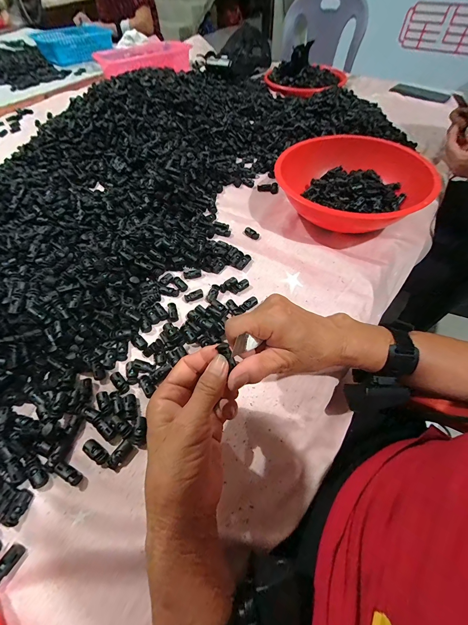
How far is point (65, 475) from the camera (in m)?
0.265
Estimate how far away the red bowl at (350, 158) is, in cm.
47.5
